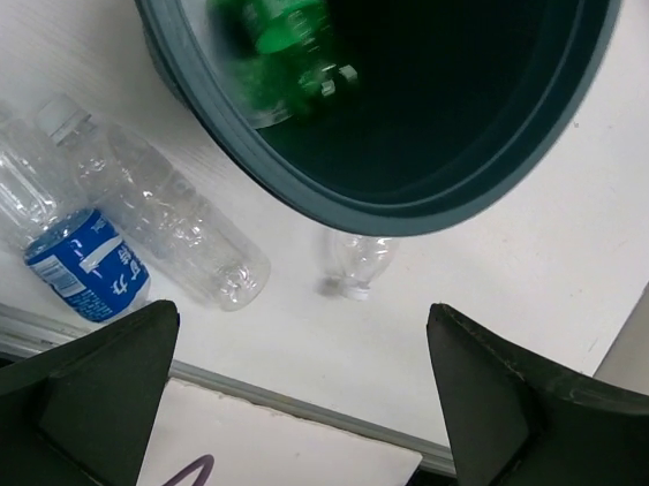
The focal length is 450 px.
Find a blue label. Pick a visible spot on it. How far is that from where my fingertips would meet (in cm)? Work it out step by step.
Where the fingertips would meet: at (300, 312), depth ≈ 14.9 cm
Blue label: at (92, 271), depth ≈ 32.5 cm
Forward = object depth - fingertip depth = 32.5 - 14.9 = 17.6 cm
Right of the fingertips ≈ -15.6 cm
Down from the fingertips ≈ -1.0 cm
Total distance = sqrt(forward^2 + right^2 + down^2) = sqrt(17.6^2 + (-15.6)^2 + (-1.0)^2) = 23.5 cm
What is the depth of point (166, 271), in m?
0.413
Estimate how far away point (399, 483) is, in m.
0.652
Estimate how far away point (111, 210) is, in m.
0.339
